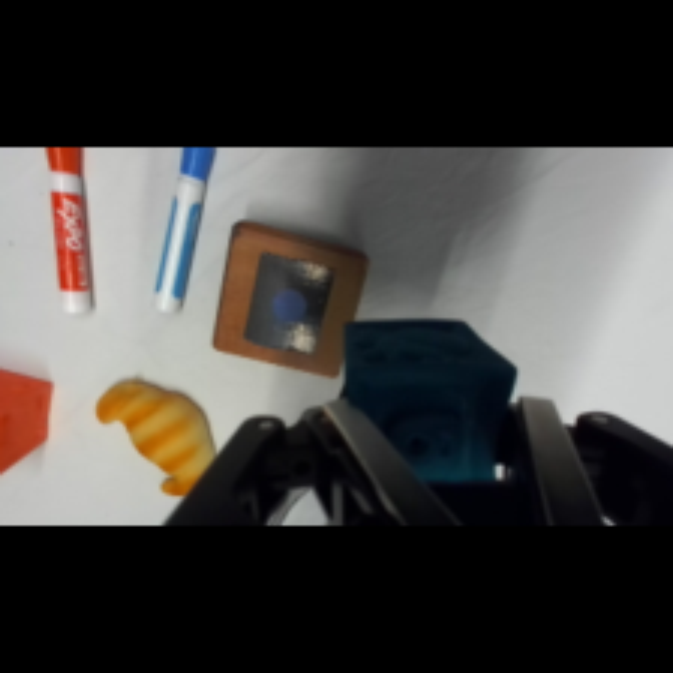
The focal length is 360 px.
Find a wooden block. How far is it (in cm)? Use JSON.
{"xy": [250, 241], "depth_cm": 22.9}
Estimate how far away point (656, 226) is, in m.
0.265
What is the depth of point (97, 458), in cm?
31.3
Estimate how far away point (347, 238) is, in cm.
26.5
